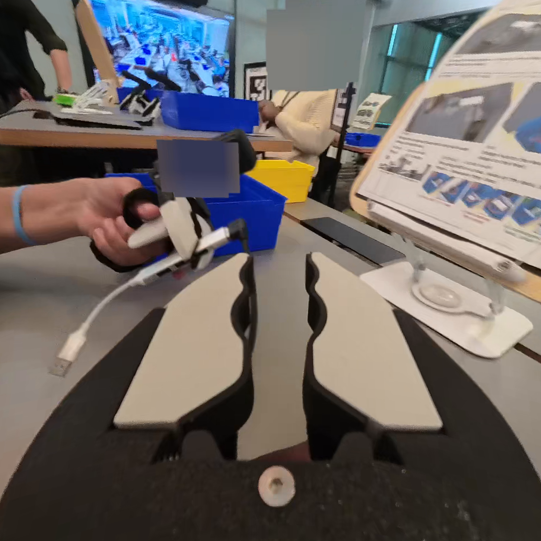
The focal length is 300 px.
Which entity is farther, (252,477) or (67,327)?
(67,327)

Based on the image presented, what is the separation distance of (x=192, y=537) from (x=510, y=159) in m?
0.44

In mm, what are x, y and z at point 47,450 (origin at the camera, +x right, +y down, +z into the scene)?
(-42, 34, 58)

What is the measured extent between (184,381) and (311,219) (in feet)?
2.40

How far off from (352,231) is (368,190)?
263mm

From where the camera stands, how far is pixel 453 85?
412mm

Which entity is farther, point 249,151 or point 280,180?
point 280,180

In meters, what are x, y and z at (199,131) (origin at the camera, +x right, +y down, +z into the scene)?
(-0.226, -0.451, 0.993)

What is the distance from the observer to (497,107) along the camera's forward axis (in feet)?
1.18

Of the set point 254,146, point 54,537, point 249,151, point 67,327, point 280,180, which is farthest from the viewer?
point 254,146

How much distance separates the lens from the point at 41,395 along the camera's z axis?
276mm

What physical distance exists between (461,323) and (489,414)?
0.43m

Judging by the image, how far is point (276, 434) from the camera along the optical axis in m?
0.26

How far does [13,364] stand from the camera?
0.30m

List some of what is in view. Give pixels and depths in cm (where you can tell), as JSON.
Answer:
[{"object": "yellow bin", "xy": [283, 177], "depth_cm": 82.2}, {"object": "clear stand", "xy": [497, 297]}, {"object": "white USB plug", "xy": [68, 350], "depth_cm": 30.3}, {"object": "table", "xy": [0, 424], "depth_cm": 25.0}, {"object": "hub", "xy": [211, 240], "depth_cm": 25.2}, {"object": "black plug", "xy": [237, 229], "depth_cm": 24.4}]

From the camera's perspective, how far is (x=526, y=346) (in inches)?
15.35

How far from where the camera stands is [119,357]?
0.08 m

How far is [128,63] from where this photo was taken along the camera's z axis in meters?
3.27
